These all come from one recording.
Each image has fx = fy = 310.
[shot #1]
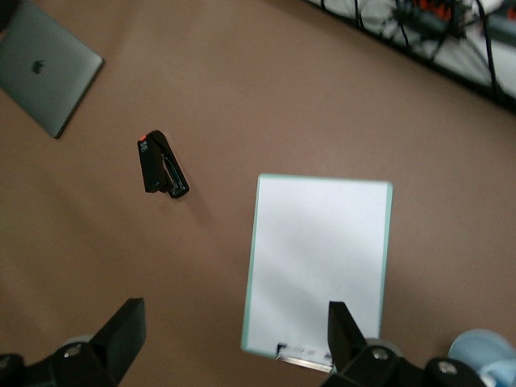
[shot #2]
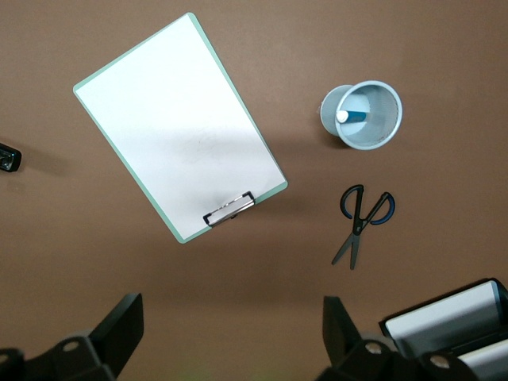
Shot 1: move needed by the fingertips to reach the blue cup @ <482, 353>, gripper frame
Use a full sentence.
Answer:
In gripper coordinates, the offset from the fingertips to the blue cup @ <482, 353> is 288 millimeters right, 161 millimeters down and 199 millimeters forward.
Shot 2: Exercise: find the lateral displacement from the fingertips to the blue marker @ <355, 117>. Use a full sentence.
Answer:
The left/right gap between the gripper fingers and the blue marker @ <355, 117> measures 151 millimeters right.
